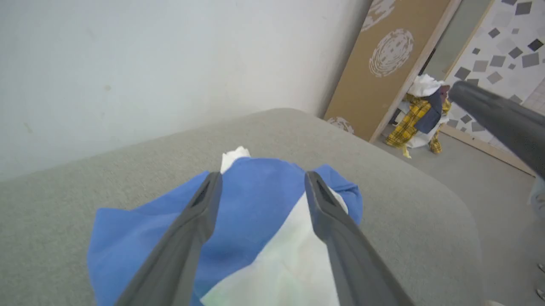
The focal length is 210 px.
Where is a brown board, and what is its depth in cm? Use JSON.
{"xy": [379, 77], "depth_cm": 88.9}
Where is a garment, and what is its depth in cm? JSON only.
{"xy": [264, 267], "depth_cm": 14.4}
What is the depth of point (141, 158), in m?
0.319
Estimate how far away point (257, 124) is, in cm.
49.7
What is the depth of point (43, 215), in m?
0.208
